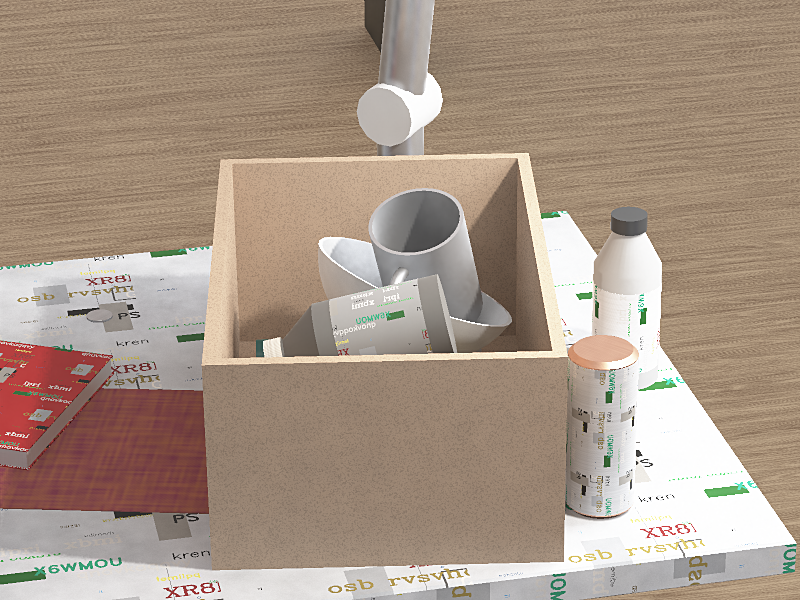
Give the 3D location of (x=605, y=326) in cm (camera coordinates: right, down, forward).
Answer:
(17.0, 2.2, 211.2)

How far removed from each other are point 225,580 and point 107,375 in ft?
1.12

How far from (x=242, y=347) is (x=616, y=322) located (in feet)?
1.08

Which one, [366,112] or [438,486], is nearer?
[438,486]

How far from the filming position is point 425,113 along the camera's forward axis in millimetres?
2283

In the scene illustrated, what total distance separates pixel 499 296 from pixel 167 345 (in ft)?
0.95

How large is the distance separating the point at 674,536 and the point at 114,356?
0.55 metres

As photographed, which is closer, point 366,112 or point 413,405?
point 413,405

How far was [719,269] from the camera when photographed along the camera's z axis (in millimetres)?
4393

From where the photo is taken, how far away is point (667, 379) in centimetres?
214.7

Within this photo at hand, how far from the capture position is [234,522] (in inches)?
73.40

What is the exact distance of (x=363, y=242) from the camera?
2.10 metres

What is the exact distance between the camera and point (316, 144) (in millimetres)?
4925

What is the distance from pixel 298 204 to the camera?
2.16 meters

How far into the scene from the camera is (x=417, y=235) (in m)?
2.08

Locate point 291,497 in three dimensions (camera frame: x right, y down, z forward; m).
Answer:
(-0.079, 0.144, 1.857)

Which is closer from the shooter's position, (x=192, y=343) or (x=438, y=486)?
(x=438, y=486)

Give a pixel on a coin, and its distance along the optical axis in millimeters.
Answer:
(99, 316), 2264 millimeters
